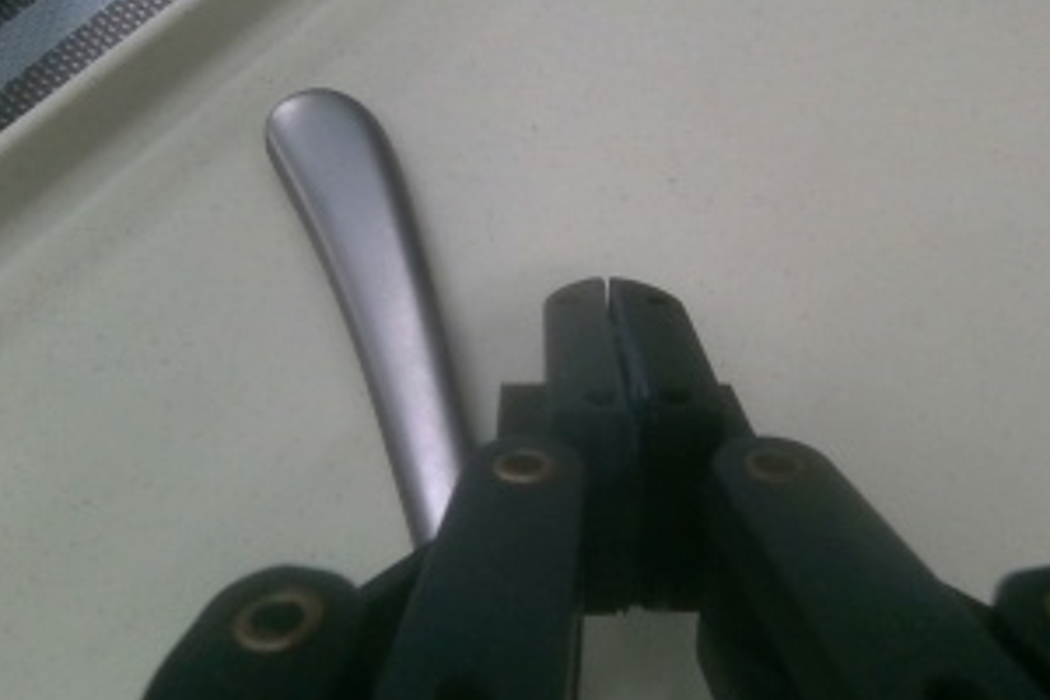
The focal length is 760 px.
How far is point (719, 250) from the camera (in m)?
0.126
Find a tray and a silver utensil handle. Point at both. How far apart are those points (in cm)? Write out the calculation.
Tray: at (862, 106), depth: about 13.9 cm
Silver utensil handle: at (334, 159), depth: about 12.7 cm
Difference in the image plane: about 9.4 cm
Depth difference = 13.9 - 12.7 = 1.2 cm
Total distance = sqrt(difference in the image plane^2 + depth difference^2) = sqrt(9.4^2 + 1.2^2) = 9.5 cm
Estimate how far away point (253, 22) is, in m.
0.134
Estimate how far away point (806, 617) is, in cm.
5.3
